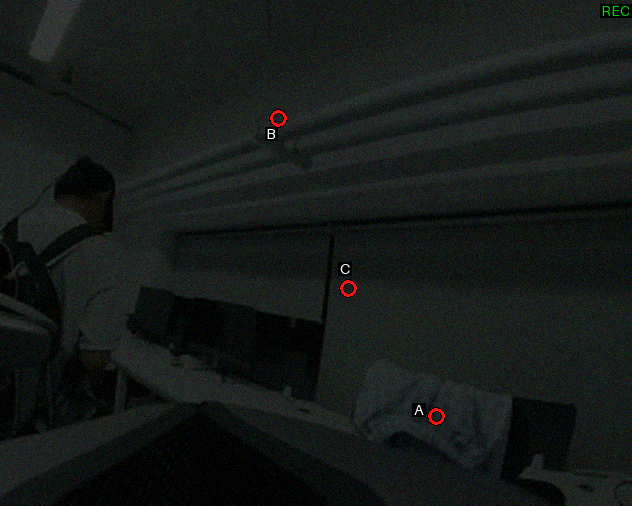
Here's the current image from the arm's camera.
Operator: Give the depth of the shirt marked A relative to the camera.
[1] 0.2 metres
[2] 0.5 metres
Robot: [2] 0.5 metres
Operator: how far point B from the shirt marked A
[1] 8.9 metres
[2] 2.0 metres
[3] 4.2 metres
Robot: [2] 2.0 metres
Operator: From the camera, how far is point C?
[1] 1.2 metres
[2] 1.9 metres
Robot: [2] 1.9 metres
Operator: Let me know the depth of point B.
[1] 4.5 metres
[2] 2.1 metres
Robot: [2] 2.1 metres
